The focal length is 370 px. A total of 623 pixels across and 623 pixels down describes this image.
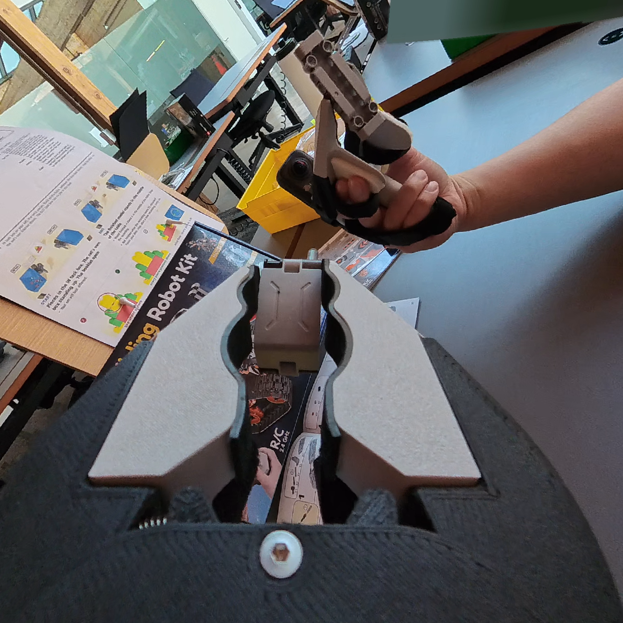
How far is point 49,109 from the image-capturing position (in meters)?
3.59

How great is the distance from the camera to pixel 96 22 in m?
4.23

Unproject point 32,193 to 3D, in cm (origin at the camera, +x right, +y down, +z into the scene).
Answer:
(-38.7, -16.5, 47.7)

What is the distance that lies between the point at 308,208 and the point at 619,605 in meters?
0.72

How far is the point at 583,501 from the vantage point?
10.92 inches

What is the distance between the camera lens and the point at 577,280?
372 mm

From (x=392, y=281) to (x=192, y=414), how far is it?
0.47 m

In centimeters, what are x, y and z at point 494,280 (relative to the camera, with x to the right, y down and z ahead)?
(20.5, -3.7, 42.5)

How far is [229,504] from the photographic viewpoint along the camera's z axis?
36.9cm

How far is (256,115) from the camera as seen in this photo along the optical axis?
9.740ft

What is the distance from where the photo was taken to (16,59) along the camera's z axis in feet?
11.64

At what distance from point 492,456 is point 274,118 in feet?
14.16

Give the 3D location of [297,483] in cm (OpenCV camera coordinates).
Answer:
(-1.7, 18.5, 40.2)

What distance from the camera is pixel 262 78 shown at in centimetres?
264.7

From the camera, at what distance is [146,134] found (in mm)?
1906
